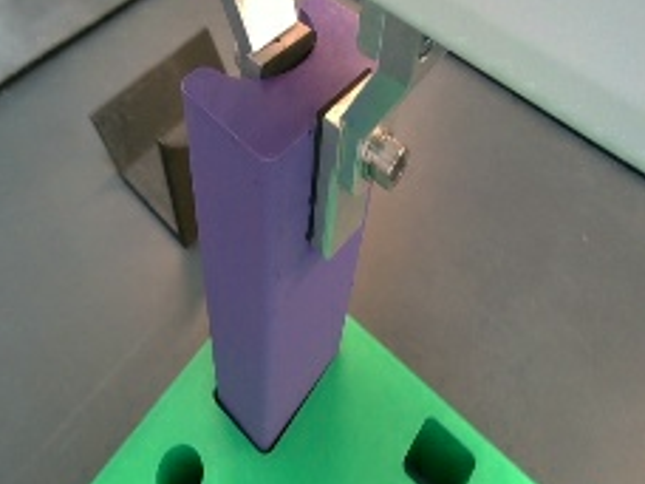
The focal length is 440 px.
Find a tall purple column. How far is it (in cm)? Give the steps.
Pixel: (275, 309)
Edge pixels: (254, 442), (278, 78)
Apparent span = sqrt((278 - 254)^2 + (442 - 78)^2) = 365 px
Physical span: about 13.0 cm
Depth = focal length * physical span / apparent span = 440 * 13.0 / 365 = 15.7 cm
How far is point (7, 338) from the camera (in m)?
0.30
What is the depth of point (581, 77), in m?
0.06
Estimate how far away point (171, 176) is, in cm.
28.9
